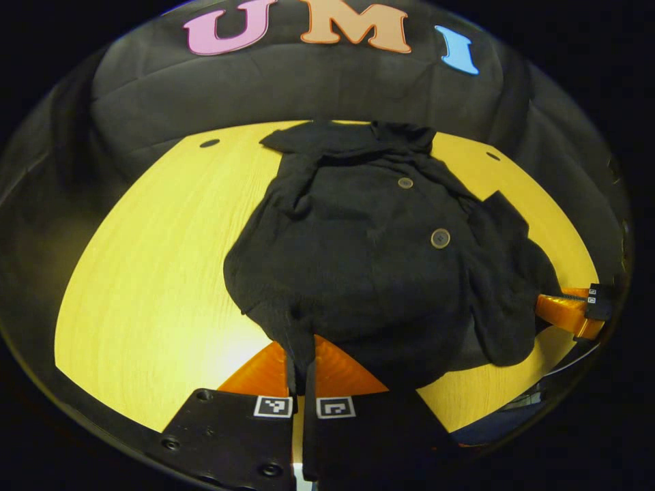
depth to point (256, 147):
367 mm
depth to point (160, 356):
118 mm
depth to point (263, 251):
194 mm
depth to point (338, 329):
146 mm
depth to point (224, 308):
160 mm
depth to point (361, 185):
269 mm
